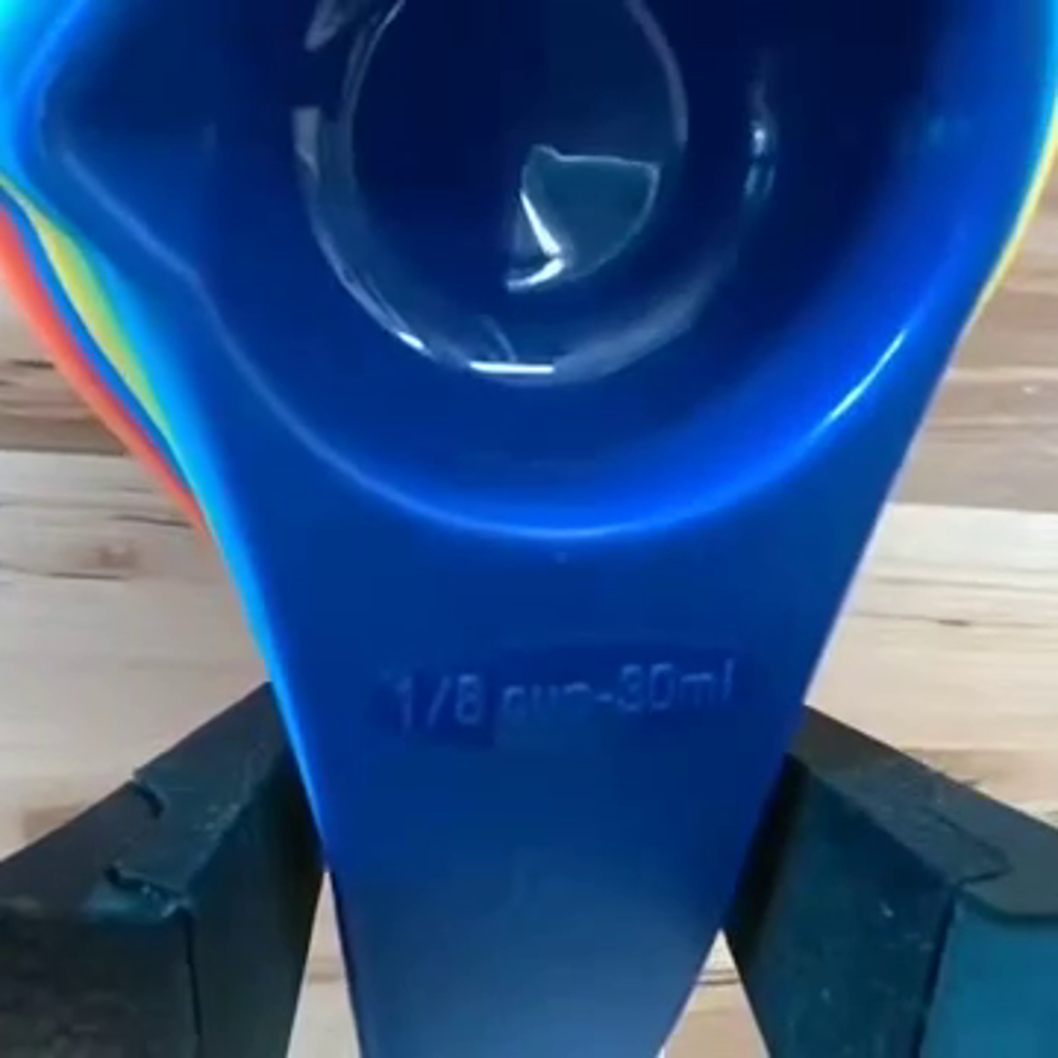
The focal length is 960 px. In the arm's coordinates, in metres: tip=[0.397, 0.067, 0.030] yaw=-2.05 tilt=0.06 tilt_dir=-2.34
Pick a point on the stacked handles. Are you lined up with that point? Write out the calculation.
Stacked handles: at (551, 794)
Where the gripper would land: (516, 693)
Offset right in the picture ≈ -0.003 m
Offset up in the picture ≈ 0.011 m (measured in the arm's xy plane; from this camera angle, the point appears below the landing spot)
Picture right, in the arm's axes = (cos(yaw), sin(yaw)) = (cos(-2.05), sin(-2.05)) = (-0.461, -0.887)
Picture up, in the arm's axes = (-sin(yaw), cos(yaw)) = (0.887, -0.461)
Move = offset right × picture right + offset up × picture up = -0.003 × (-0.461, -0.887) + 0.011 × (0.887, -0.461) = (0.011, -0.002) m
Goal = tip + move = (0.397, 0.067) + (0.011, -0.002) = (0.408, 0.065) m
Distance to move = √(0.011² + (-0.002)²) = 0.011 m
Lined up (within 0.02 m)? 0.011 < 0.02, so yes
